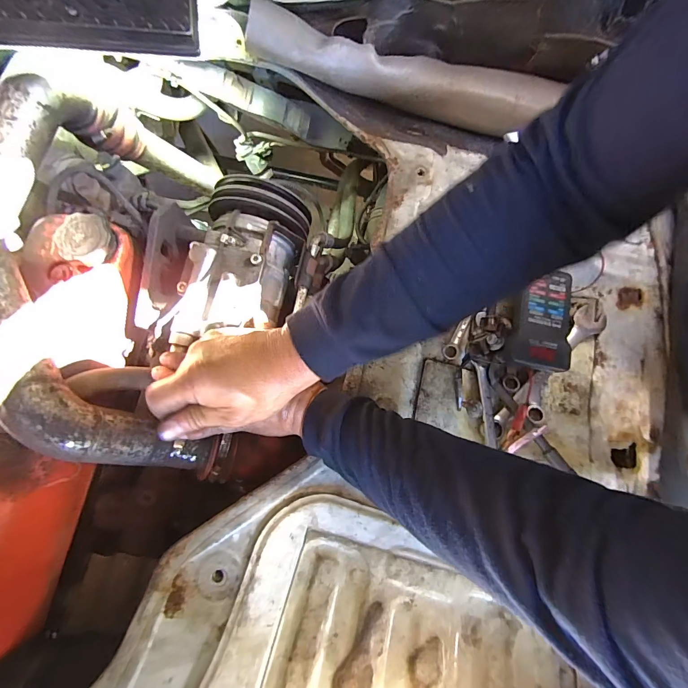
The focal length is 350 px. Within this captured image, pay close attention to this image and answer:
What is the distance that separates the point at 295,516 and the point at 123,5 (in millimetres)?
544

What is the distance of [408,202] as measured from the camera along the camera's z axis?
0.45m

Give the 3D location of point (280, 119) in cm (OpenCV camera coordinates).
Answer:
(-9.1, -31.8, 49.9)

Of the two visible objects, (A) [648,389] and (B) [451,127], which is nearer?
(A) [648,389]

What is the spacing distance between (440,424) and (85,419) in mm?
354

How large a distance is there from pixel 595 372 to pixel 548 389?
0.06m

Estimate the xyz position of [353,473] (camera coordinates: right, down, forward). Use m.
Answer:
(0.009, 0.117, 0.316)

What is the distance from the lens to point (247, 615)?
0.32 m

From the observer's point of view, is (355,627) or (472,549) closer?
(472,549)

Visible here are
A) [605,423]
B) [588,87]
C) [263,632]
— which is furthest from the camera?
[605,423]

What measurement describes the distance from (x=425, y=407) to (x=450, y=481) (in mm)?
168

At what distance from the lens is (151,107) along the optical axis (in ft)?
1.78

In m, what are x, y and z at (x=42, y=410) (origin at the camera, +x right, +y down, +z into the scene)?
(-0.245, 0.054, 0.286)

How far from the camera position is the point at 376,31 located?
1.472 feet

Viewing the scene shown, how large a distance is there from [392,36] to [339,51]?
10.0cm

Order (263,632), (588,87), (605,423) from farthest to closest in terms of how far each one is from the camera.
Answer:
1. (605,423)
2. (263,632)
3. (588,87)

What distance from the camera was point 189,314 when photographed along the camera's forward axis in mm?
384

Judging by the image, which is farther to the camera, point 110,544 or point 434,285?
point 110,544

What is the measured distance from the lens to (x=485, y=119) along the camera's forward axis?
45.0 centimetres

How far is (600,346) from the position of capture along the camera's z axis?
1.391 ft

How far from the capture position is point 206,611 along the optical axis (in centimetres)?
32.5

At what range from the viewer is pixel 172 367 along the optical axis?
36.2cm

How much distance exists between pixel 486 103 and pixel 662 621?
1.651 ft
